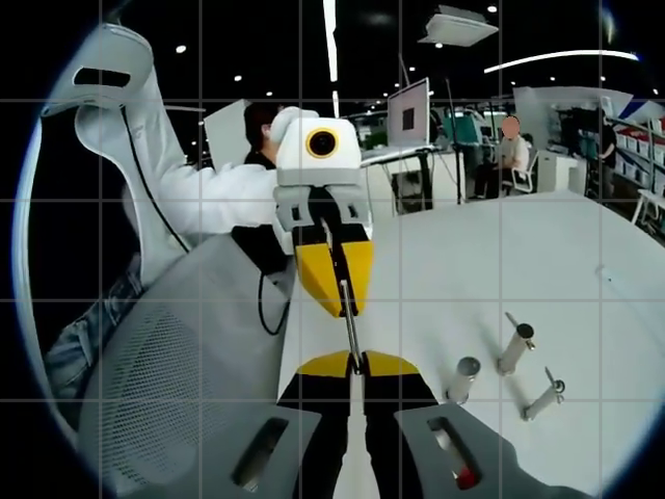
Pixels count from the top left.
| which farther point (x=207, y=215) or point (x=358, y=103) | Point (x=358, y=103). |
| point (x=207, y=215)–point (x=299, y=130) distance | 218 millimetres. |
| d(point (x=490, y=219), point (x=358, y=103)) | 5029 millimetres. |
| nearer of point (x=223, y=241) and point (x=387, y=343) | Point (x=387, y=343). |
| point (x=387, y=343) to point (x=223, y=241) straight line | 273 millimetres. |
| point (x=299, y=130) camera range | 156 millimetres. |
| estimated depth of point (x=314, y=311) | 327 millimetres. |
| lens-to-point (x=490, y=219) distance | 471 millimetres. |
